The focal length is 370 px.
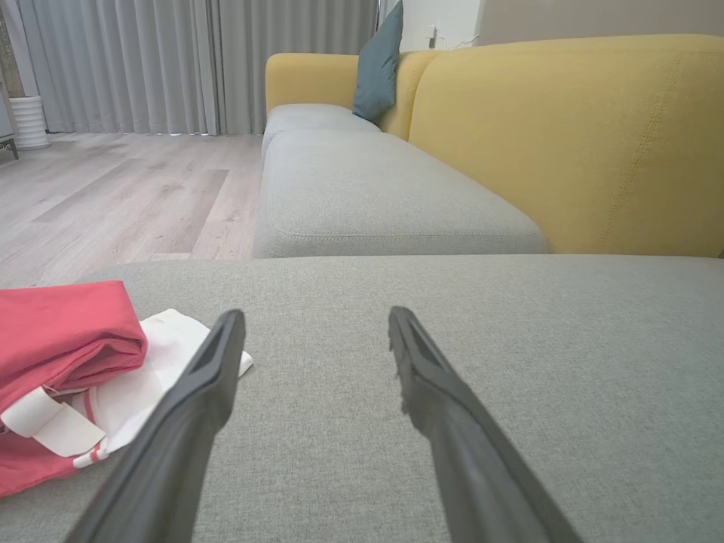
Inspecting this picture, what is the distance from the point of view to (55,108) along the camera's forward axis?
9.976ft

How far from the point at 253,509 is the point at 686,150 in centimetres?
79.6

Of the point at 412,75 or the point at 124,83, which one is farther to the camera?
the point at 124,83

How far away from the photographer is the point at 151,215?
1.525 metres

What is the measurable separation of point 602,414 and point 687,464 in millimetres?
54

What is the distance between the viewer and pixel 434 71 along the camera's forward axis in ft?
4.725

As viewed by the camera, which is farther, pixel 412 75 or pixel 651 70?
pixel 412 75

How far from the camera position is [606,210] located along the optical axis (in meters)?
0.703

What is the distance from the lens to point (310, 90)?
265.1cm

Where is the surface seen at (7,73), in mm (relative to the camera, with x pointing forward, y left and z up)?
(2332, 2573, 1465)

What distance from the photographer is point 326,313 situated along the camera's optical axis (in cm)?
35.5

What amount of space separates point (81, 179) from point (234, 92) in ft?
6.150

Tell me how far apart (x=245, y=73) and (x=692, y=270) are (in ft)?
11.917

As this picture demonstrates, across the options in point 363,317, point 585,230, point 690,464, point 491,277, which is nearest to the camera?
point 690,464

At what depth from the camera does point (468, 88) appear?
1.166 m

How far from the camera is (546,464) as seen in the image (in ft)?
0.784

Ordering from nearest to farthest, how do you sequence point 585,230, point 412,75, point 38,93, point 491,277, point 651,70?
1. point 491,277
2. point 651,70
3. point 585,230
4. point 412,75
5. point 38,93

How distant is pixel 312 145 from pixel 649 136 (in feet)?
2.719

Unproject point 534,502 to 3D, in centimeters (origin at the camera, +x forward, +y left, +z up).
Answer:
(5.6, -2.6, -3.5)

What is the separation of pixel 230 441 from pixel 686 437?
0.313 m

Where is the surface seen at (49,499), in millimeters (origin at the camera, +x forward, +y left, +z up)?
(178, 178, -131)

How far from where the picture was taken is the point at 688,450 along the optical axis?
0.259m
